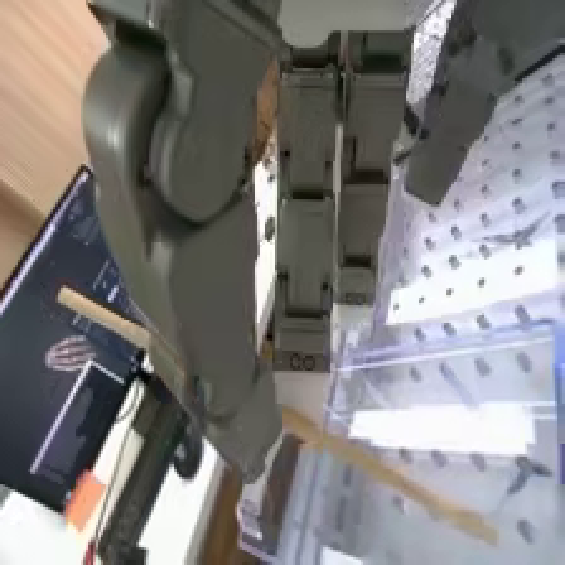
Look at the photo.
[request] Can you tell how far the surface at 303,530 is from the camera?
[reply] 0.263m
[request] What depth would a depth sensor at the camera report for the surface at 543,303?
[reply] 0.213m
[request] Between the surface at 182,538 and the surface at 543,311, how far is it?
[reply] 0.534m
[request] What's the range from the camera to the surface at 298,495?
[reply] 0.277m
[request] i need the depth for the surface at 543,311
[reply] 0.211m
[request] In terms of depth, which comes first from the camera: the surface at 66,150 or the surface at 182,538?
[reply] the surface at 182,538
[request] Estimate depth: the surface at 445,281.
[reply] 0.280m
